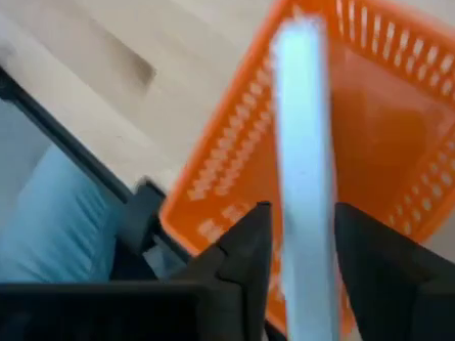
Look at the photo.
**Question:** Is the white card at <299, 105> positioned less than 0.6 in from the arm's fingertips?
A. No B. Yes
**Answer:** A

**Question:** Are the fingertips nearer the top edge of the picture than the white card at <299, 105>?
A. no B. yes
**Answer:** A

